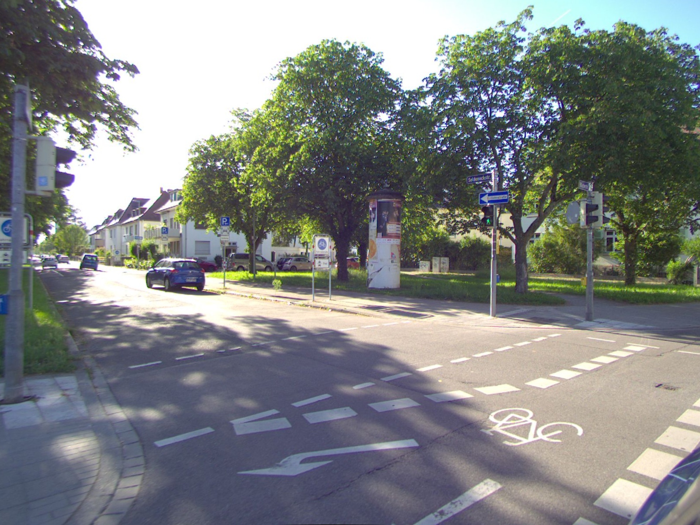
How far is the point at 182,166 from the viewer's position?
98.8ft

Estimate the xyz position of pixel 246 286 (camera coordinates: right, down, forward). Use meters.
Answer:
(-4.76, 1.08, 19.82)

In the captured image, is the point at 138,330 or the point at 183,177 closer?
the point at 138,330

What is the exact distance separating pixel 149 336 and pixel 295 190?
43.4 feet

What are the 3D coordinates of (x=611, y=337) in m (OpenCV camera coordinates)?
(4.94, 1.37, 8.43)

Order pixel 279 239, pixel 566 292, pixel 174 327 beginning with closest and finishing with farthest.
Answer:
pixel 174 327
pixel 566 292
pixel 279 239

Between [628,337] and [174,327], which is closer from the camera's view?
[628,337]

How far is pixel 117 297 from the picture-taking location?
1573 cm

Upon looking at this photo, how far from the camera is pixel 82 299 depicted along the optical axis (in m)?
15.3

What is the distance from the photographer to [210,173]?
1101 inches

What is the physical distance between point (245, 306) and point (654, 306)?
1196 centimetres

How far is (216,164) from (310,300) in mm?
16897

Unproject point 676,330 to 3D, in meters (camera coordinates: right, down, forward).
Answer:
(6.95, 1.39, 9.56)

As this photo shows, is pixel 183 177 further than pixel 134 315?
Yes

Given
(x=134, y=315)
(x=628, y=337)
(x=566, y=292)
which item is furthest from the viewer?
(x=566, y=292)

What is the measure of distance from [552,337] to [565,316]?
10.4 ft

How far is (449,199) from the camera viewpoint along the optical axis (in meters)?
21.7

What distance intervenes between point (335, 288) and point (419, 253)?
2685cm

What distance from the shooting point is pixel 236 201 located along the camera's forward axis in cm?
2759

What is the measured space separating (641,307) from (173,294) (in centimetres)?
1553

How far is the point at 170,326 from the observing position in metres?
9.43

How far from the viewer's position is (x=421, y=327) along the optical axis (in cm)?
918

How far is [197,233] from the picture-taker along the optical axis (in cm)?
4872
